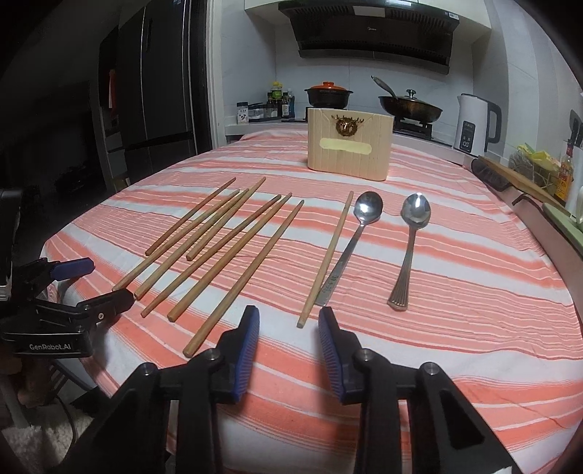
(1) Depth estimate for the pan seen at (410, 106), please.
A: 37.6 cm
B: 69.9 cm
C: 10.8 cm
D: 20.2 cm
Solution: B
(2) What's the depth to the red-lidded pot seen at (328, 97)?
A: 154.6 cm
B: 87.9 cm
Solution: B
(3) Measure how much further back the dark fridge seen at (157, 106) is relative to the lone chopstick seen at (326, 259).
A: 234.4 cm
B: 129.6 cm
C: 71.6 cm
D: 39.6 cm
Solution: C
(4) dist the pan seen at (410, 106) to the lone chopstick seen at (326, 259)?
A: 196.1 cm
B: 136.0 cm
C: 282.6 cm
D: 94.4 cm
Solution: D
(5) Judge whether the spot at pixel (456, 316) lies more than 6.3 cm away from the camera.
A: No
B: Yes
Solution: B
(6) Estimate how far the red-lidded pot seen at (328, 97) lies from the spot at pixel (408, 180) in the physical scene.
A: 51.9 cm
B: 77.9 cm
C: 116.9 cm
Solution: B
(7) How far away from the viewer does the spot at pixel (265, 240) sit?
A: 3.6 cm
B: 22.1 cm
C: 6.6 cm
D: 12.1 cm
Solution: B
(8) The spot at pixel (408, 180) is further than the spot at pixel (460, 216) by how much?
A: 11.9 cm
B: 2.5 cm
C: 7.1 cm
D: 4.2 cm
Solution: A
